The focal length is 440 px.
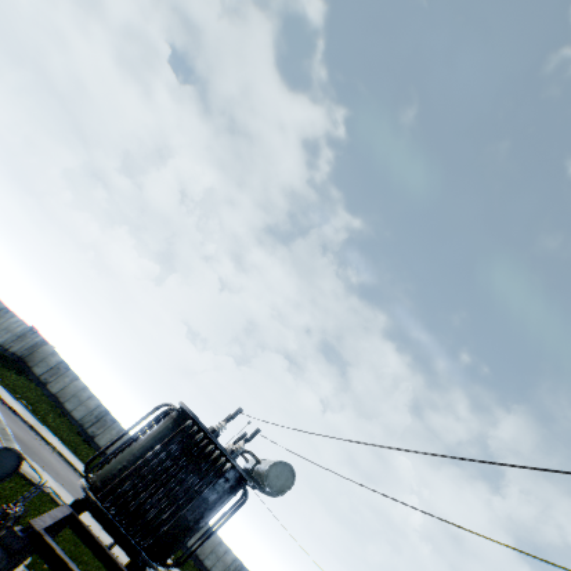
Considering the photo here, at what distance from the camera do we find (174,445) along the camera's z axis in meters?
10.4

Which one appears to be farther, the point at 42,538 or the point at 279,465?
the point at 279,465

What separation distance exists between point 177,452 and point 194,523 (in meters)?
1.82

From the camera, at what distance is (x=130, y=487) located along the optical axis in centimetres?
1039

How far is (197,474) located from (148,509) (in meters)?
1.37

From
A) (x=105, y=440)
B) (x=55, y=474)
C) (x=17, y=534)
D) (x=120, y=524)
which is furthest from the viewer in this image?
(x=105, y=440)

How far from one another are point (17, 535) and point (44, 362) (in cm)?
4768

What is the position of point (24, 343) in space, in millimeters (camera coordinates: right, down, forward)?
(-25302, 6174, 46735)

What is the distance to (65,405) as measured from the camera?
4806 cm

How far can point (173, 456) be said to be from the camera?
1031 centimetres

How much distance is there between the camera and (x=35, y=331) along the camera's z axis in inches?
1817

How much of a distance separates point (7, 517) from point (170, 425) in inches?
299

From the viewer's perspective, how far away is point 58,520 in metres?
8.34

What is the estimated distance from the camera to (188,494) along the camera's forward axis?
1009cm

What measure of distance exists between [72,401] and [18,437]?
21.7m

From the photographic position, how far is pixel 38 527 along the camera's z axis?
6758 millimetres

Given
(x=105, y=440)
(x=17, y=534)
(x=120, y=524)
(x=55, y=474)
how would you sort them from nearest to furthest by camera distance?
(x=17, y=534), (x=120, y=524), (x=55, y=474), (x=105, y=440)

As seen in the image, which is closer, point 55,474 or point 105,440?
point 55,474

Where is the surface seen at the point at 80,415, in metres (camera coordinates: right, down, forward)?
(-21.03, 13.97, 48.01)

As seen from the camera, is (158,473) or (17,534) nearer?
(17,534)

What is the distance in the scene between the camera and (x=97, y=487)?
10.3 metres

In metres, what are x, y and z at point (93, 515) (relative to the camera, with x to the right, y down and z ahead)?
(-4.50, 5.52, 10.61)

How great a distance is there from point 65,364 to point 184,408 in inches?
1717
